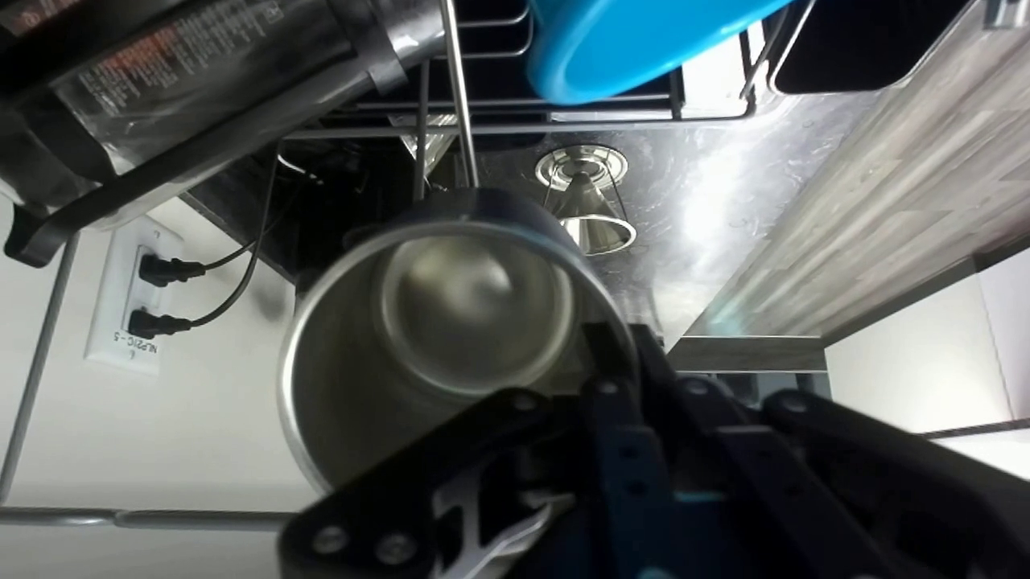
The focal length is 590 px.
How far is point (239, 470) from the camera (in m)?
0.587
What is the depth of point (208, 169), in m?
0.251
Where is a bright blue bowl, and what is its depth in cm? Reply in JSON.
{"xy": [636, 40], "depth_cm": 17.3}
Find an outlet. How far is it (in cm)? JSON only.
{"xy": [136, 291], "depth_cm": 44.9}
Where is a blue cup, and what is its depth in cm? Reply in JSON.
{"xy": [458, 313], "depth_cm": 22.1}
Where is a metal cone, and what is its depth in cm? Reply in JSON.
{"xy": [593, 221], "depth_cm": 62.3}
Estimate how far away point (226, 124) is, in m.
0.235
